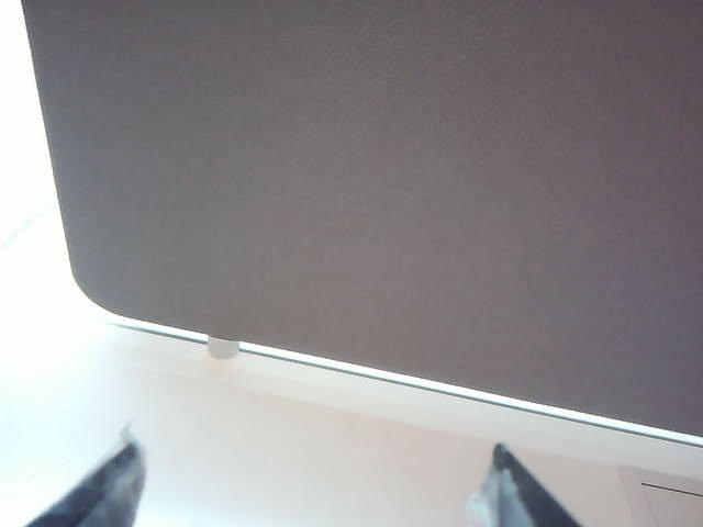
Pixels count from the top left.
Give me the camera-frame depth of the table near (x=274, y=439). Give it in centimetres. 32.9 cm
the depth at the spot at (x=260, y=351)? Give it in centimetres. 38.6 cm
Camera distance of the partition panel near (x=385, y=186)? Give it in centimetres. 27.0 cm
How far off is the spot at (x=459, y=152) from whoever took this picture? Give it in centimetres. 25.5 cm
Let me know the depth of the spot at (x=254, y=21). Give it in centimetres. 22.6 cm
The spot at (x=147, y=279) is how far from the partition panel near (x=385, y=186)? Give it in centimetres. 17.2 cm
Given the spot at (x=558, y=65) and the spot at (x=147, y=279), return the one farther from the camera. the spot at (x=147, y=279)
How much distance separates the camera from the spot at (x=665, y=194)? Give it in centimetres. 26.0 cm
